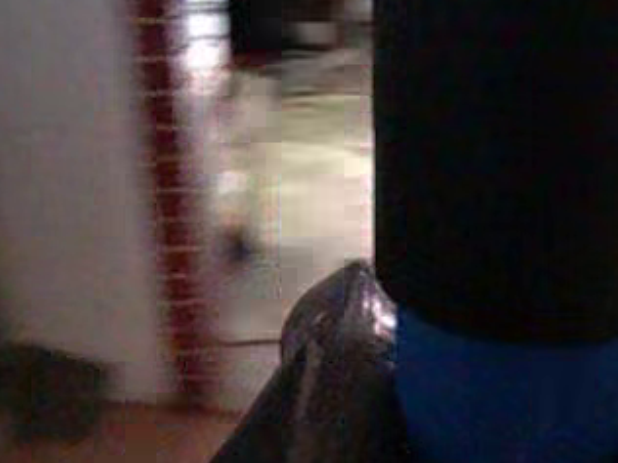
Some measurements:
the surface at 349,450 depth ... 6.1 centimeters
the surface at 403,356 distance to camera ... 6.5 centimeters
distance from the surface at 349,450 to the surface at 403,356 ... 0.9 centimeters
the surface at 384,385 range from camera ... 6.7 centimeters
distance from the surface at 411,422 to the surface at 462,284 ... 1.6 centimeters
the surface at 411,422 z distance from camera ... 6.7 centimeters
